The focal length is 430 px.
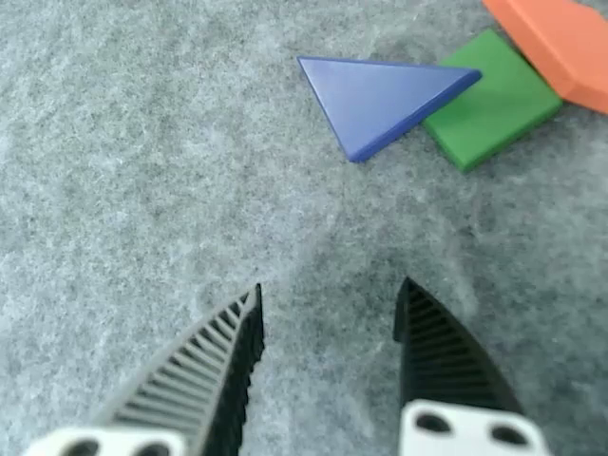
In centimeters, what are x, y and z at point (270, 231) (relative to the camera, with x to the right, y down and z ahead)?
(-1.2, 0.1, 16.1)

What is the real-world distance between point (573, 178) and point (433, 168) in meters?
0.043

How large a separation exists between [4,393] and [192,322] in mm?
90

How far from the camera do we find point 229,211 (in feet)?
0.548

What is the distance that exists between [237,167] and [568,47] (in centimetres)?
11.8

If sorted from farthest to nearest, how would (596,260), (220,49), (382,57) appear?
1. (220,49)
2. (382,57)
3. (596,260)

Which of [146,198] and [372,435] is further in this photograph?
[146,198]

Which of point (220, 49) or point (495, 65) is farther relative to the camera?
point (220, 49)

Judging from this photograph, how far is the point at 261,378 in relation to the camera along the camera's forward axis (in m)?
0.150

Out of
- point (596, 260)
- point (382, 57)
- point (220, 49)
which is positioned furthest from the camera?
point (220, 49)

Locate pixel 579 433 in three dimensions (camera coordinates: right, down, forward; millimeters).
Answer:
(80, 59, 124)

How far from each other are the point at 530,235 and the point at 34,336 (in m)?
0.194

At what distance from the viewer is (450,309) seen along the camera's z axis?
0.459ft

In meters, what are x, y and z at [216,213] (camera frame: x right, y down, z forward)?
(-0.034, -0.006, 0.169)

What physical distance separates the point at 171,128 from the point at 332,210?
8.0 cm

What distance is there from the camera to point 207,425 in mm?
78

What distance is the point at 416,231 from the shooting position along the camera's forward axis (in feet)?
0.484

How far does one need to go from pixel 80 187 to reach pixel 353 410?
0.146m

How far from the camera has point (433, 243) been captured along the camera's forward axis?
14.5 cm

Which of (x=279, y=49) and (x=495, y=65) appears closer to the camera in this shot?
(x=495, y=65)

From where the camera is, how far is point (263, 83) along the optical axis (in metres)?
0.175

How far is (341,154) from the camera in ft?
0.524

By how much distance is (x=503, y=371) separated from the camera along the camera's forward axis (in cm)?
13.2
